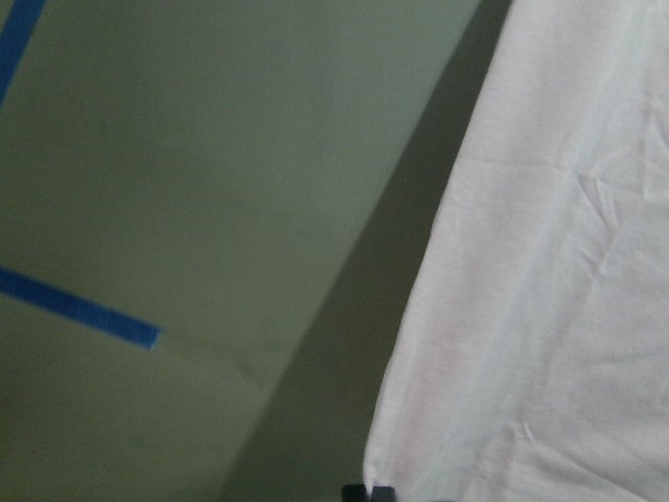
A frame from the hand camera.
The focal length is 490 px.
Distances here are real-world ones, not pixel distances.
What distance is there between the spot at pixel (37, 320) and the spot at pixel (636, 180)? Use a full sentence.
Measured point to point, the spot at pixel (37, 320) and the spot at pixel (636, 180) are 26.2 centimetres apart.
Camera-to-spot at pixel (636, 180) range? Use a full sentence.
The distance from the camera to the spot at pixel (636, 180) is 21.5 centimetres.
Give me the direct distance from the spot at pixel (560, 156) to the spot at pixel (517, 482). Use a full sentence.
In the real scene, the spot at pixel (560, 156) and the spot at pixel (517, 482) are separated by 14.8 centimetres, point to point.
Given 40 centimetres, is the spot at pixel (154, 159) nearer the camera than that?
Yes
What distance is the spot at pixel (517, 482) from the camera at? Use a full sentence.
The estimated depth of the spot at pixel (517, 482) from the camera is 22.3 centimetres.
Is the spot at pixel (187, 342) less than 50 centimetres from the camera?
Yes
